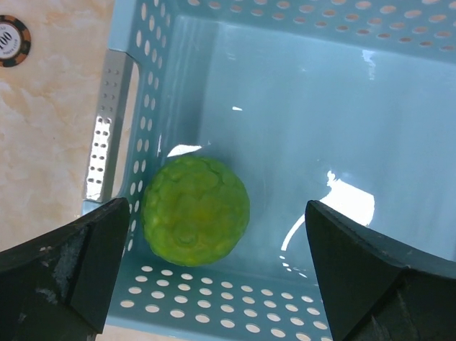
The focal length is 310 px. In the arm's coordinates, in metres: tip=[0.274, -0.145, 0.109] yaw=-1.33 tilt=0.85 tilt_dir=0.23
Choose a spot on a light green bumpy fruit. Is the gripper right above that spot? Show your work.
Light green bumpy fruit: pixel (196, 210)
Spot straight below the gripper: (214, 198)
Offset right in the image ~ -0.012 m
Offset up in the image ~ -0.006 m
Image right, in the arm's axes = (cos(yaw), sin(yaw)) = (cos(-1.33), sin(-1.33)) = (0.238, -0.971)
Image up, in the arm's axes = (-sin(yaw), cos(yaw)) = (0.971, 0.238)
Move = offset right * image right + offset up * image up = -0.012 * (0.238, -0.971) + (-0.006) * (0.971, 0.238) = (-0.009, 0.010) m
Target = tip + move = (0.274, -0.145) + (-0.009, 0.010) = (0.265, -0.135) m
Distance to move = sqrt((-0.009)**2 + 0.010**2) = 0.013 m
Lined up (within 0.02 m)? 0.013 < 0.02, so yes
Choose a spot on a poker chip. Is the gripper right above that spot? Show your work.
Poker chip: pixel (5, 40)
Spot straight below the gripper: (214, 198)
Offset right in the image ~ -0.165 m
Offset up in the image ~ 0.118 m
Image right, in the arm's axes = (cos(yaw), sin(yaw)) = (cos(-1.33), sin(-1.33)) = (0.238, -0.971)
Image up, in the arm's axes = (-sin(yaw), cos(yaw)) = (0.971, 0.238)
Move = offset right * image right + offset up * image up = -0.165 * (0.238, -0.971) + 0.118 * (0.971, 0.238) = (0.075, 0.188) m
Target = tip + move = (0.274, -0.145) + (0.075, 0.188) = (0.349, 0.043) m
Distance to move = sqrt(0.075**2 + 0.188**2) = 0.202 m
Lined up (within 0.02 m)? 0.202 >= 0.02, so no
